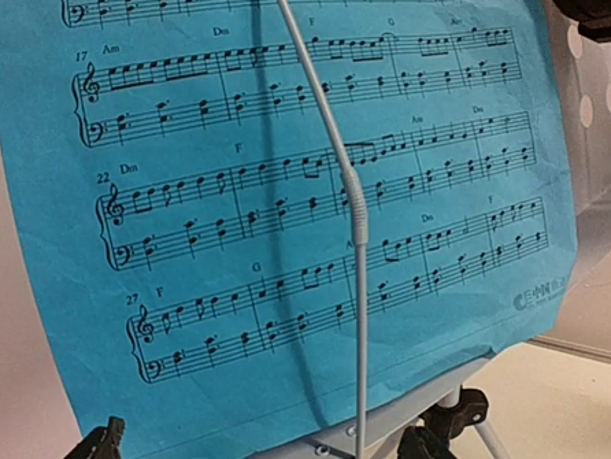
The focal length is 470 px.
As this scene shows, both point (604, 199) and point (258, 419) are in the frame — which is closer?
point (258, 419)

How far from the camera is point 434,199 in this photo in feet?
0.51

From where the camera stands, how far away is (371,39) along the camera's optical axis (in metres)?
0.14

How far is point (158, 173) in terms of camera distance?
11.9 centimetres

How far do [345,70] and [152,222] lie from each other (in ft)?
0.24

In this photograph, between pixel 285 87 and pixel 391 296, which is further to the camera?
pixel 391 296

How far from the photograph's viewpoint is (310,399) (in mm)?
145

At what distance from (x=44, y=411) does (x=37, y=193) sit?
48.9 centimetres

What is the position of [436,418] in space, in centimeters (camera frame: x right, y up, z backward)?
(9.7, -13.7, -31.3)

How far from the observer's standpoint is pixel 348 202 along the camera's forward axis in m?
0.14

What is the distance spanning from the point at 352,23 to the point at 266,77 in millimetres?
36

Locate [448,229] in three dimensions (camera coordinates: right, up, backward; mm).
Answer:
(50, 0, -159)

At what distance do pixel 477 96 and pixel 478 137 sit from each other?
1.5 centimetres

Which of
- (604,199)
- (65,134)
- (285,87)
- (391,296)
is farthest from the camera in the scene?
(604,199)

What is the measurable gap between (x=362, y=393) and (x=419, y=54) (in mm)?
115

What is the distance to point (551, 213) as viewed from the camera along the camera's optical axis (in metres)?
0.18

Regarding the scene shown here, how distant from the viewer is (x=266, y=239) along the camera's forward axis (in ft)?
0.43

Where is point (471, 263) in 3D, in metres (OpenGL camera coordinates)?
(0.061, -0.013, -0.164)

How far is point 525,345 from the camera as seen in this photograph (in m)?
0.77

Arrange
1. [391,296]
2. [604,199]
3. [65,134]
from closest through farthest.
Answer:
[65,134], [391,296], [604,199]

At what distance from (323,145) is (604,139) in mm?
231

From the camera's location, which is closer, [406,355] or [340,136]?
[340,136]

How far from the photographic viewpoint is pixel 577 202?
244mm
